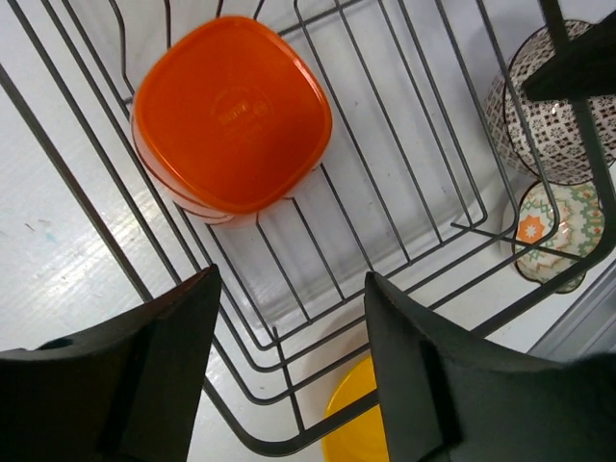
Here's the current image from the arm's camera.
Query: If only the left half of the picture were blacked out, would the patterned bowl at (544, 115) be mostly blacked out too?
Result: No
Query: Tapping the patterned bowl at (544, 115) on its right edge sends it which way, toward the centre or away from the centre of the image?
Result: Toward the centre
